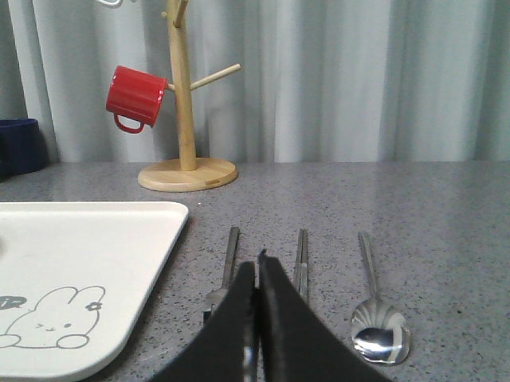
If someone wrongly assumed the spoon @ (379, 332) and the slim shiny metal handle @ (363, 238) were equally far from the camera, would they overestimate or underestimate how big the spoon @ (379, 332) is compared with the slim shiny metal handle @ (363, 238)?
overestimate
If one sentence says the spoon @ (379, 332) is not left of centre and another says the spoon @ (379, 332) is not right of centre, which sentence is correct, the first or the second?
the first
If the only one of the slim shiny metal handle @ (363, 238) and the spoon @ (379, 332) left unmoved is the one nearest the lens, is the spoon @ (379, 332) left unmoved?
yes
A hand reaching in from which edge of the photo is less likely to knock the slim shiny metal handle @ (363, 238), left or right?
left
